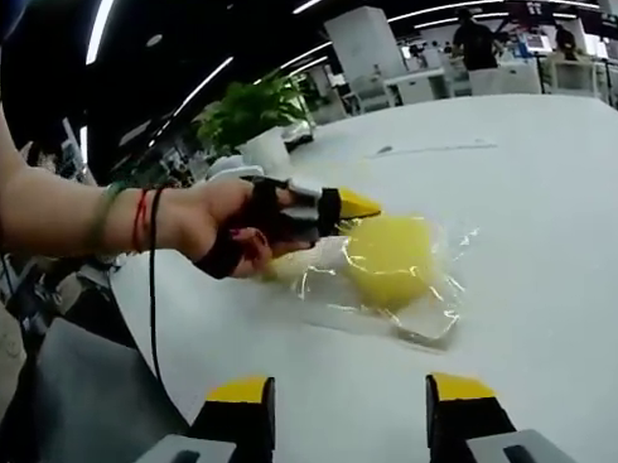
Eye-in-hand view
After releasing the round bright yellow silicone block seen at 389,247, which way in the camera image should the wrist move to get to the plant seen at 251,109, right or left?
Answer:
left
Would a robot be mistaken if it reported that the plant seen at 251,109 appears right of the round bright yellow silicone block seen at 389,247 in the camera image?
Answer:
yes
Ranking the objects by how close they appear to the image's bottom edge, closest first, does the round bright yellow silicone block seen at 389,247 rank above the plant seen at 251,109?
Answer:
yes
